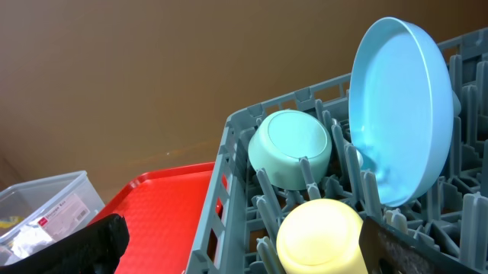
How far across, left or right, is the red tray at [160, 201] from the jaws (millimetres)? 165 millimetres to the left
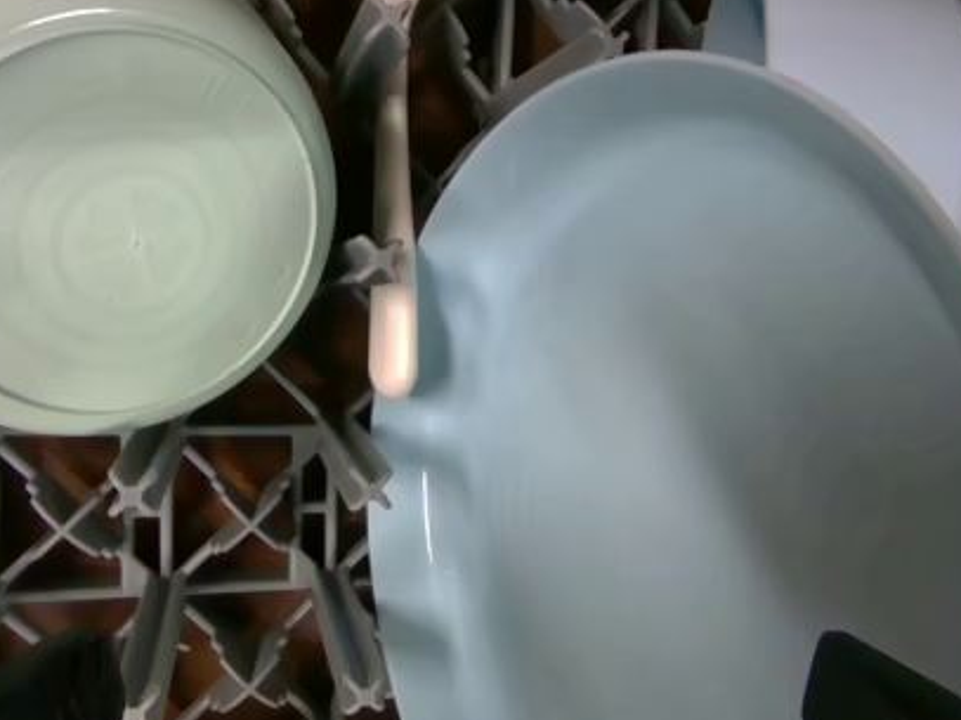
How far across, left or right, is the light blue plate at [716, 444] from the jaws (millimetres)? 53 millimetres to the right
